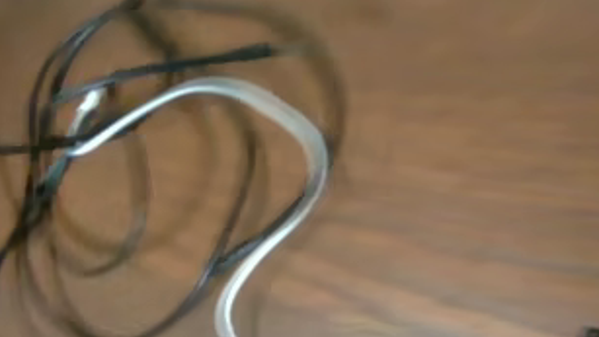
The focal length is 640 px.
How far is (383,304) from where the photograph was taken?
0.34 m

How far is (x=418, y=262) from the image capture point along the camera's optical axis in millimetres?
329

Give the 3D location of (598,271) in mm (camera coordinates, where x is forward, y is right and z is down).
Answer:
(283, 141, 49)

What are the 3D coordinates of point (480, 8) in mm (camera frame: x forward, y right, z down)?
(332, 98, -87)

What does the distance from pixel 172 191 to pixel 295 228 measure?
0.308 feet

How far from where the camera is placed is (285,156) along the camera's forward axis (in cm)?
38.0

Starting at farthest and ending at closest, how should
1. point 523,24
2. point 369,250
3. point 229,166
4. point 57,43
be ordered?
1. point 57,43
2. point 229,166
3. point 369,250
4. point 523,24

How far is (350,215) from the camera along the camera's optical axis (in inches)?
13.92

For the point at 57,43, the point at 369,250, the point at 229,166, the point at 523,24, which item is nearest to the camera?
the point at 523,24

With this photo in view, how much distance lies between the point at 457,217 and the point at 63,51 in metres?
0.32

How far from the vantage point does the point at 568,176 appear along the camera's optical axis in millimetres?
296

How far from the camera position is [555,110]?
305mm

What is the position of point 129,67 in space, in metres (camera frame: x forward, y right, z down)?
(0.455, -0.114, -0.070)

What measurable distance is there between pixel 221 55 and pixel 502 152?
194 millimetres

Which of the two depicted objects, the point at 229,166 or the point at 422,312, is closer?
the point at 422,312

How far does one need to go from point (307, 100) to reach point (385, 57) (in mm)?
54

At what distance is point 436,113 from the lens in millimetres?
336

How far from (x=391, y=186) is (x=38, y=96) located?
291 millimetres

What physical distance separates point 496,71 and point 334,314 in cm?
15.8

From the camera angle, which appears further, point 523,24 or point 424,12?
point 424,12

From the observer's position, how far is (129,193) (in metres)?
0.44

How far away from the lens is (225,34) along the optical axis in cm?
41.7

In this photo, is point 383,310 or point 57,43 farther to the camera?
point 57,43
